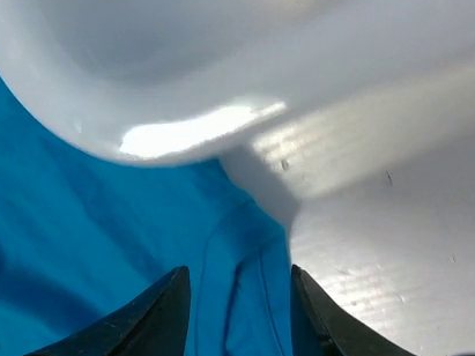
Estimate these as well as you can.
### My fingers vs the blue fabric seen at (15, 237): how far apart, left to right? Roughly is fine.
left by 122 mm

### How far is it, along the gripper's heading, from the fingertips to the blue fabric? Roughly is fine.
66 mm

